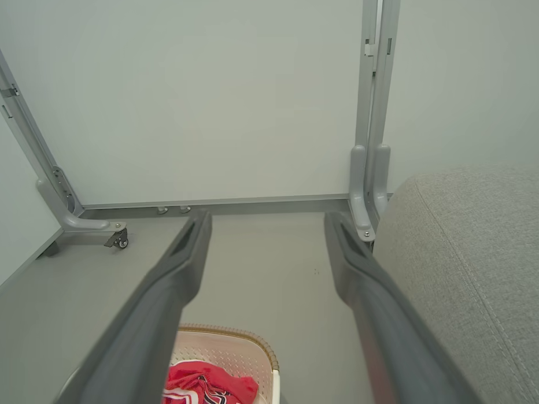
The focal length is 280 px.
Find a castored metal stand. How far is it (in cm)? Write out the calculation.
Position in the image: (75, 223)
Edge pixels: (43, 198), (127, 244)
Span in the image = sqrt((127 - 43)^2 + (244 - 198)^2) = 96 px
Real span ≈ 27.9 cm
Distance from the camera = focal length * real span / span in the image = 280 * 27.9 / 96 = 81.4 cm
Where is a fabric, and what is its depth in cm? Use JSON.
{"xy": [502, 240], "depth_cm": 29.2}
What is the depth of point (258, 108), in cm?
77.2
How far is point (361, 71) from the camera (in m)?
0.698
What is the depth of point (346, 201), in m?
0.918
